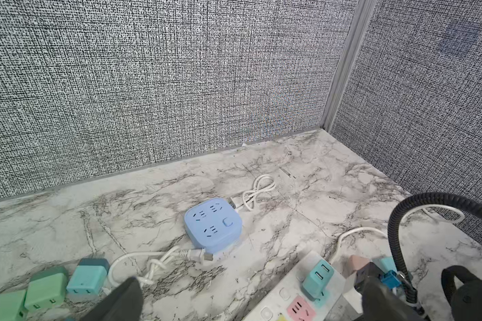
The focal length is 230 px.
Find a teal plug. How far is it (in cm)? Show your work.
Position in the image: (319, 276)
Endpoints: (309, 295), (326, 262)
Span in pixels = sqrt((326 - 309)**2 + (295 - 262)**2) = 37 px
Physical span ~ 5.2 cm
Depth = focal length * physical span / span in pixels = 230 * 5.2 / 37 = 32.3 cm
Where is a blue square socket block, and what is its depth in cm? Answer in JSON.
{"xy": [213, 224], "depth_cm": 42.8}
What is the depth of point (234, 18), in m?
0.528
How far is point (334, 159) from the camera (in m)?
0.693
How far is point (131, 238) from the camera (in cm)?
41.7
